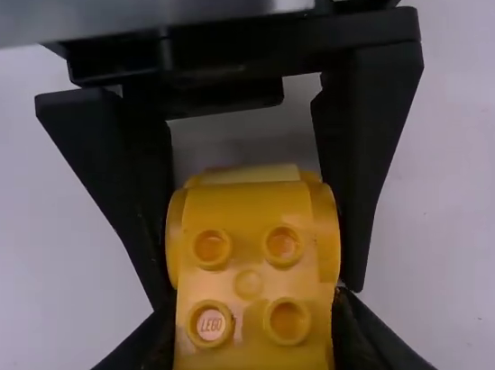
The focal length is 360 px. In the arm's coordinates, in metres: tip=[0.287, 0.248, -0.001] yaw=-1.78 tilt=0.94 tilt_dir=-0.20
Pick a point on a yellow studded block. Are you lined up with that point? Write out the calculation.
Yellow studded block: at (253, 248)
Where the gripper would land if it went straight down: (262, 308)
Error right in the image: about -0.001 m
Error up in the image: about 0.010 m
Image right, in the arm's axes = (cos(yaw), sin(yaw)) = (cos(-1.78), sin(-1.78)) = (-0.208, -0.978)
Image up, in the arm's axes = (-sin(yaw), cos(yaw)) = (0.978, -0.208)
Move = error right * image right + error up * image up = -0.001 * (-0.208, -0.978) + 0.010 * (0.978, -0.208) = (0.010, -0.001) m
Goal = tip + move = (0.287, 0.248) + (0.010, -0.001) = (0.297, 0.247) m
Distance to move = sqrt(0.010^2 + (-0.001)^2) = 0.010 m
Lined up (within 0.02 m)? 0.010 < 0.02, so yes
